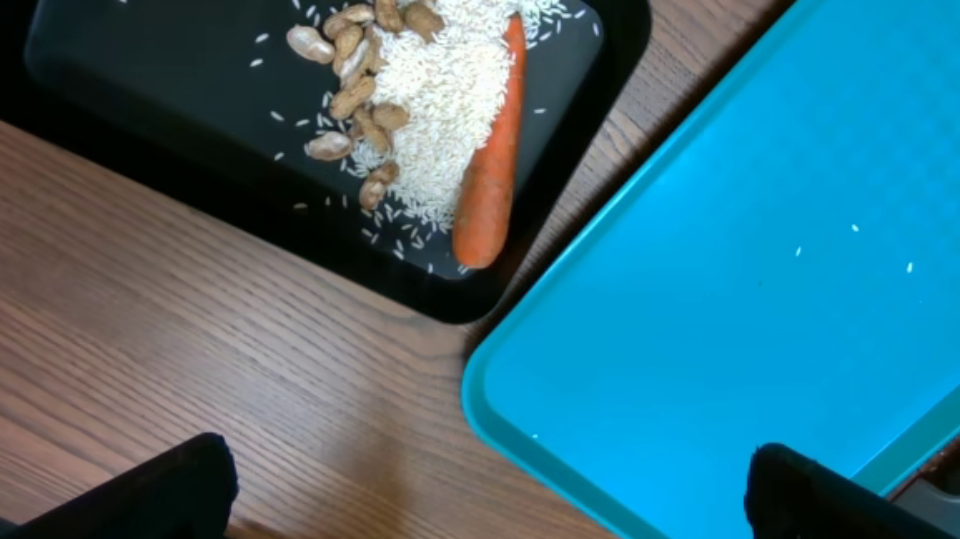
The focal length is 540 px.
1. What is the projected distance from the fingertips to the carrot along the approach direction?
around 7.6 inches
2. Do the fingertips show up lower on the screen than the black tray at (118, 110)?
yes
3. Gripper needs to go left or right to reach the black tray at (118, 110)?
left
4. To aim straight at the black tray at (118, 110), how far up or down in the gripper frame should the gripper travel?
up 1.1 inches
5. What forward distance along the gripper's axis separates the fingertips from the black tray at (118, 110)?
around 8.1 inches
